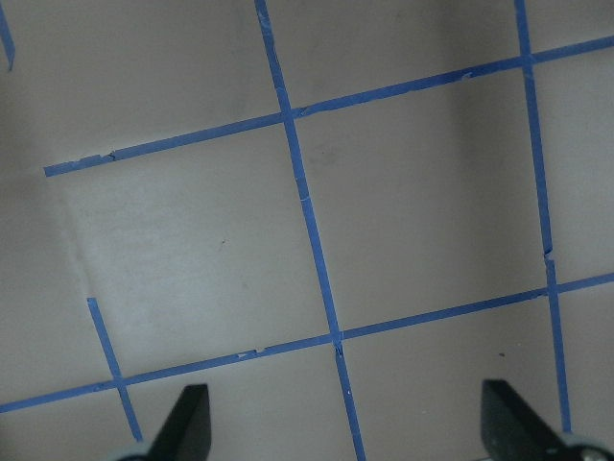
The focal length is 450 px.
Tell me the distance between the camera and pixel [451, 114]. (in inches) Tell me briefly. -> Approximately 17.3 in.
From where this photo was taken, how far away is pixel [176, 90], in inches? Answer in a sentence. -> The depth is 17.0 in.
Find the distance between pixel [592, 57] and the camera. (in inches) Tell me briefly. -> 16.9 in, roughly.
